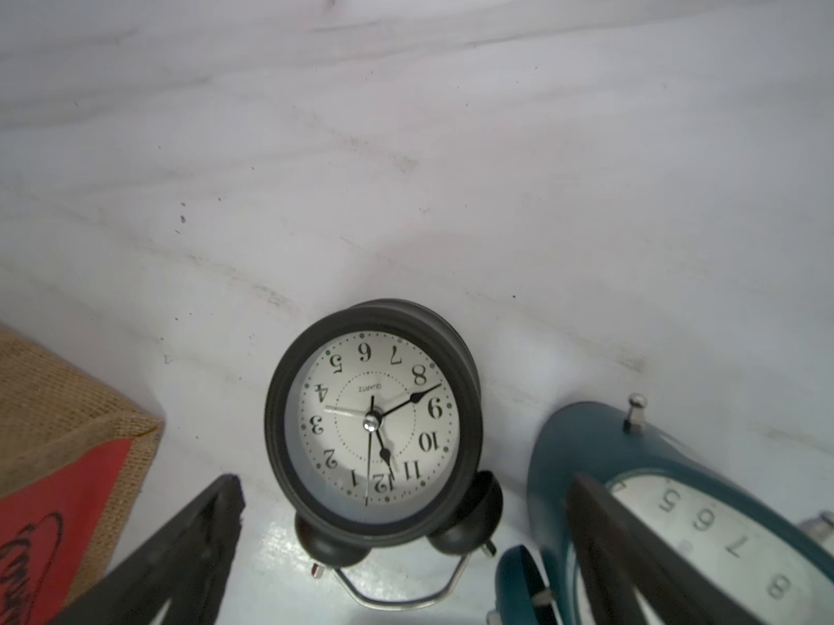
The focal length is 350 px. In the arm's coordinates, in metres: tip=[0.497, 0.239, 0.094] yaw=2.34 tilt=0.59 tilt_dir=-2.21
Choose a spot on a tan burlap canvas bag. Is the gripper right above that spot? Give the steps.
Tan burlap canvas bag: pixel (20, 480)
Going straight down, the gripper lands at: (413, 461)
Offset right in the picture ~ -0.150 m
Offset up in the picture ~ -0.011 m
Picture right, in the arm's axes = (cos(yaw), sin(yaw)) = (cos(2.34), sin(2.34)) = (-0.696, 0.718)
Picture up, in the arm's axes = (-sin(yaw), cos(yaw)) = (-0.718, -0.696)
Move = offset right * picture right + offset up * picture up = -0.150 * (-0.696, 0.718) + (-0.011) * (-0.718, -0.696) = (0.112, -0.100) m
Target = tip + move = (0.497, 0.239) + (0.112, -0.100) = (0.609, 0.139) m
Length of the move = sqrt(0.112**2 + (-0.100)**2) = 0.150 m
Lined up (within 0.02 m)? 0.150 >= 0.02, so no
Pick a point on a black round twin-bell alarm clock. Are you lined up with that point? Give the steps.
Black round twin-bell alarm clock: pixel (373, 428)
Going straight down, the gripper lands at: (413, 461)
Offset right in the picture ~ -0.015 m
Offset up in the picture ~ 0.010 m
Picture right, in the arm's axes = (cos(yaw), sin(yaw)) = (cos(2.34), sin(2.34)) = (-0.696, 0.718)
Picture up, in the arm's axes = (-sin(yaw), cos(yaw)) = (-0.718, -0.696)
Move = offset right * picture right + offset up * picture up = -0.015 * (-0.696, 0.718) + 0.010 * (-0.718, -0.696) = (0.003, -0.018) m
Target = tip + move = (0.497, 0.239) + (0.003, -0.018) = (0.500, 0.221) m
Length of the move = sqrt(0.003**2 + (-0.018)**2) = 0.018 m
Lined up (within 0.02 m)? 0.018 < 0.02, so yes
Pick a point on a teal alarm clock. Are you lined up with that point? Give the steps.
Teal alarm clock: pixel (715, 520)
Going straight down, the gripper lands at: (413, 461)
Offset right in the picture ~ 0.095 m
Offset up in the picture ~ -0.011 m
Picture right, in the arm's axes = (cos(yaw), sin(yaw)) = (cos(2.34), sin(2.34)) = (-0.696, 0.718)
Picture up, in the arm's axes = (-sin(yaw), cos(yaw)) = (-0.718, -0.696)
Move = offset right * picture right + offset up * picture up = 0.095 * (-0.696, 0.718) + (-0.011) * (-0.718, -0.696) = (-0.058, 0.076) m
Target = tip + move = (0.497, 0.239) + (-0.058, 0.076) = (0.439, 0.315) m
Length of the move = sqrt((-0.058)**2 + 0.076**2) = 0.096 m
Lined up (within 0.02 m)? 0.096 >= 0.02, so no
